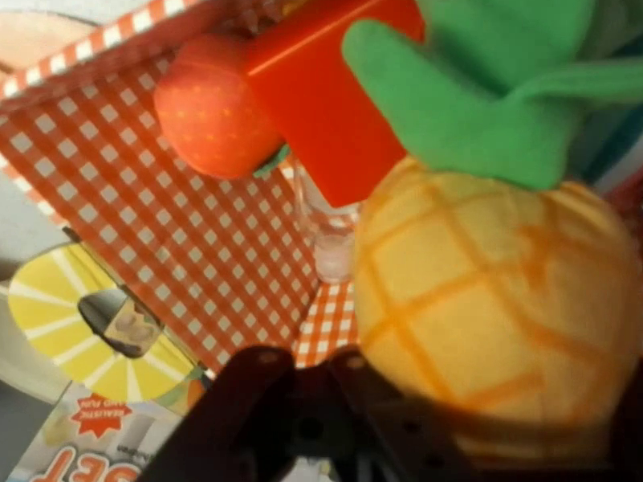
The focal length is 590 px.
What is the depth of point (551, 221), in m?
0.117
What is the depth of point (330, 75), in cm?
18.5
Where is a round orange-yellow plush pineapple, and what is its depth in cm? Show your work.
Location: (497, 276)
Edge pixels: (354, 296), (640, 338)
Apparent size = √((640 - 354)² + (338 - 296)²) = 289 px
Real size ≈ 5.7 cm
Depth = focal length × real size / apparent size = 590 × 5.7 / 289 = 11.6 cm
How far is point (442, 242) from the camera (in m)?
0.117
